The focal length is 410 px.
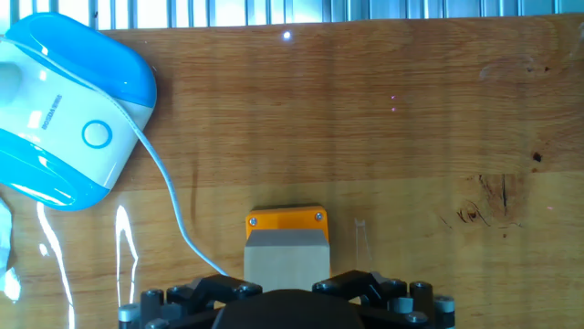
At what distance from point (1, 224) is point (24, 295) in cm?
7.5

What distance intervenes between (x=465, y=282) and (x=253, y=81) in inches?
11.71

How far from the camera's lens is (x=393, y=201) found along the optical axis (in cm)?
42.1

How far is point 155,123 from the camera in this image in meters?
0.418

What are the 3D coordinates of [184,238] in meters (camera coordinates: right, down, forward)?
(-0.110, 0.078, 0.413)

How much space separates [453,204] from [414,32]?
18.0 cm

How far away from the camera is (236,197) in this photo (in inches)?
16.50

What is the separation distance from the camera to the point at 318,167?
42.0 centimetres

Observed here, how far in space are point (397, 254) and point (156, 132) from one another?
27.4cm

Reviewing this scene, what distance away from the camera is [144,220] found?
41.7cm

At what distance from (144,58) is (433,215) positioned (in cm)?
33.4

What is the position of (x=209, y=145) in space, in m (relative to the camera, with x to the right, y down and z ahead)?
(-0.087, -0.015, 0.419)

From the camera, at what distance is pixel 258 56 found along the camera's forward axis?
421 mm

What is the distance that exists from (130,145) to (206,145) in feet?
0.236

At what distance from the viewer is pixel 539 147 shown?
42.3cm

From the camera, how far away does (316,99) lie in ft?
1.381

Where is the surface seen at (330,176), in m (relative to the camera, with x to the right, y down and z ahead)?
(0.037, 0.016, 0.420)

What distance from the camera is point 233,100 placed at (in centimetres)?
42.0
